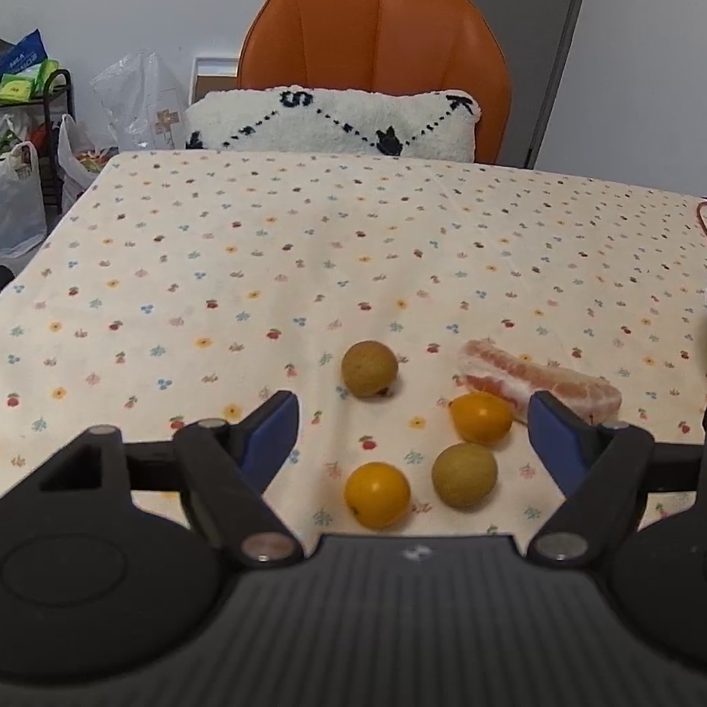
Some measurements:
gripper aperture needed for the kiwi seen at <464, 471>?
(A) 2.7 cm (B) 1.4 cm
(A) 2.7 cm
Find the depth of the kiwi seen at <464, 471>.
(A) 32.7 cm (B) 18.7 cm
(B) 18.7 cm
